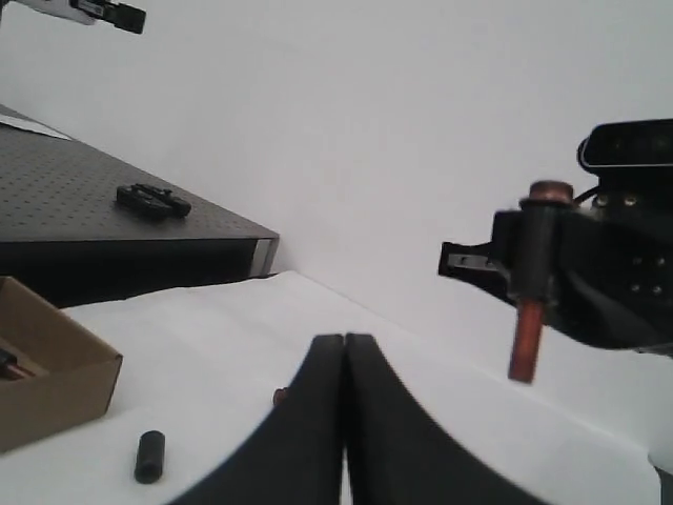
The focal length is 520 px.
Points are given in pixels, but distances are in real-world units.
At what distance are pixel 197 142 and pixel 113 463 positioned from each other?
0.782m

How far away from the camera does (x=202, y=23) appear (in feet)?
3.352

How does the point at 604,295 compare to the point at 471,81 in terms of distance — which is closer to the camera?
the point at 604,295

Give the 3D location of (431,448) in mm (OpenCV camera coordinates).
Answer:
(13, 30, 72)

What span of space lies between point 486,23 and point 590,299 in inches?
26.43

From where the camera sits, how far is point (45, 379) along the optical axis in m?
0.341

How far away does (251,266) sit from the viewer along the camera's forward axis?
904 mm

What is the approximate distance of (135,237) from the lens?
66.7 cm

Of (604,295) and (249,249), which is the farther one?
(249,249)

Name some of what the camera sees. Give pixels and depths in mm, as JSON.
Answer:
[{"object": "black sleeve", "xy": [150, 457], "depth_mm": 354}]

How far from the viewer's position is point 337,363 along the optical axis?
99mm

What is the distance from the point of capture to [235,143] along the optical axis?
1007mm

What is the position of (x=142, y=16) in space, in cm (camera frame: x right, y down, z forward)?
(-27.4, -30.1, 73.8)

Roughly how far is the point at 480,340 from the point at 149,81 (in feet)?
2.742

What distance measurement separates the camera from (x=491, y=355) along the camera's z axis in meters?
0.797

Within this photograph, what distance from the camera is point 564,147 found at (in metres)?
0.741

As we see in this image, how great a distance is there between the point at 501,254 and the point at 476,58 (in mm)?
666

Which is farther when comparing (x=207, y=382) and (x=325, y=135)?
(x=325, y=135)
